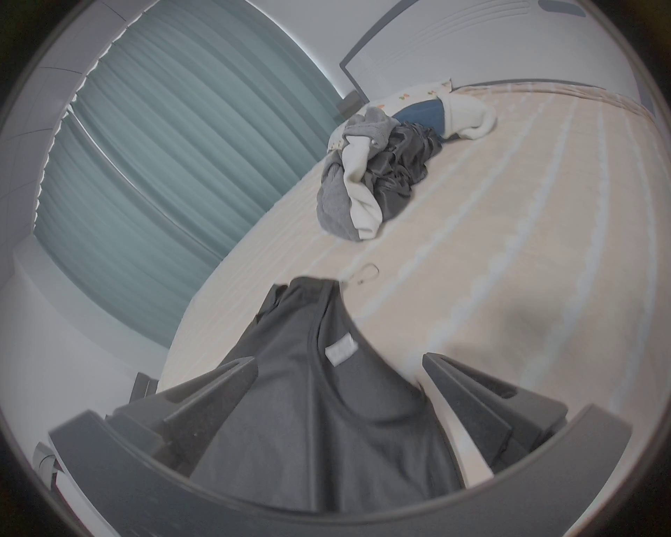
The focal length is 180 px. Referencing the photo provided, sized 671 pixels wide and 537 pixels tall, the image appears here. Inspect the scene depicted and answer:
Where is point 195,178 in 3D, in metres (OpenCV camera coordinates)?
(-1.091, -0.706, 1.104)

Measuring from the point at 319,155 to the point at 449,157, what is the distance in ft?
4.519

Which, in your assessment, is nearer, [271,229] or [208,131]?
[271,229]

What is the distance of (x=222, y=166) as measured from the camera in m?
1.144

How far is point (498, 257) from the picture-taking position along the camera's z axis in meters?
0.134

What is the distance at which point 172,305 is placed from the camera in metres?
1.503

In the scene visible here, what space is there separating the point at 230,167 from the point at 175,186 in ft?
1.574

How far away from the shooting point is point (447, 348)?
125 mm

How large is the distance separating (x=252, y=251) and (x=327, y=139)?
1.229 metres

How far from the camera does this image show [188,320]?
34.26 inches

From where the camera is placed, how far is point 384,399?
12.7 centimetres

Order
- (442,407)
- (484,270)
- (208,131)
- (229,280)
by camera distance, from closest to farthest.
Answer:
(442,407), (484,270), (229,280), (208,131)

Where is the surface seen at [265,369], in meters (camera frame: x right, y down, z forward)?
(-0.097, 0.141, 0.224)

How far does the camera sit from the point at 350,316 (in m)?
0.207

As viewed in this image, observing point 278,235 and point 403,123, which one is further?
point 278,235

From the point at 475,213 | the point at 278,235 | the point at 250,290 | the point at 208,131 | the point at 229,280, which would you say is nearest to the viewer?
the point at 475,213

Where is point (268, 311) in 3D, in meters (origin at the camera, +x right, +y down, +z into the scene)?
(-0.103, 0.066, 0.266)

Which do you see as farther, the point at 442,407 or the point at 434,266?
the point at 434,266

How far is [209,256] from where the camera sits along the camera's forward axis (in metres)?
1.431

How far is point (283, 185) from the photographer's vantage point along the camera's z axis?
4.554 feet

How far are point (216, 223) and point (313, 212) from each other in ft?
4.117

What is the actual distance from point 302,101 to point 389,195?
1527 millimetres

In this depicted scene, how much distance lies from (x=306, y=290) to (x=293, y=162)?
4.764 feet
